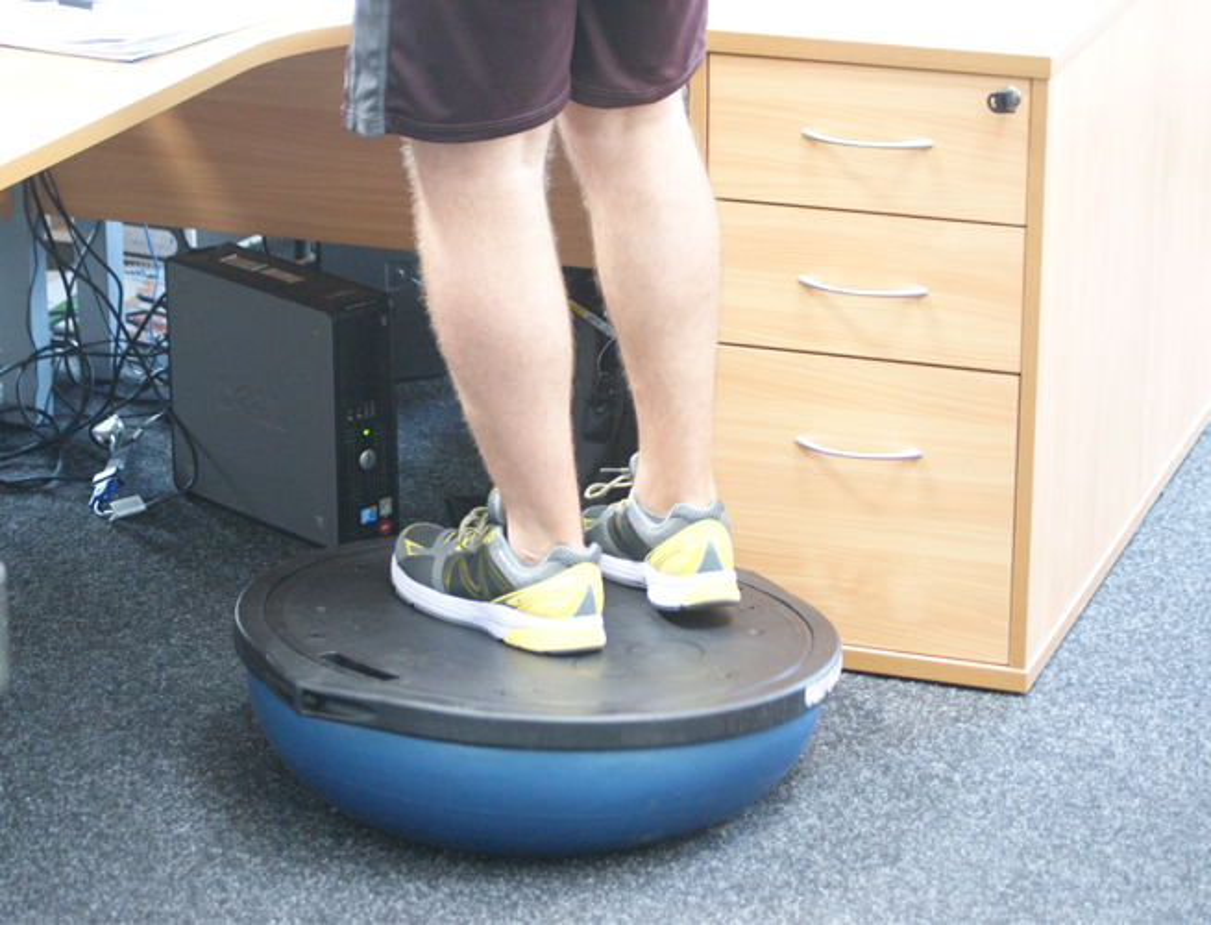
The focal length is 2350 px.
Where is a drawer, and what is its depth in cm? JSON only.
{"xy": [868, 117], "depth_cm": 263.5}
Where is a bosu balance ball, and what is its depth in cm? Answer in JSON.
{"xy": [529, 711], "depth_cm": 235.8}
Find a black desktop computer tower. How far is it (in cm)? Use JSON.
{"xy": [281, 393], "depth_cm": 315.6}
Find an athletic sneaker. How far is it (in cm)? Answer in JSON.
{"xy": [501, 583], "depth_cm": 252.1}
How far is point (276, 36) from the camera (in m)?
2.535
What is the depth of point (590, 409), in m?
3.178
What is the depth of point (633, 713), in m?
2.364
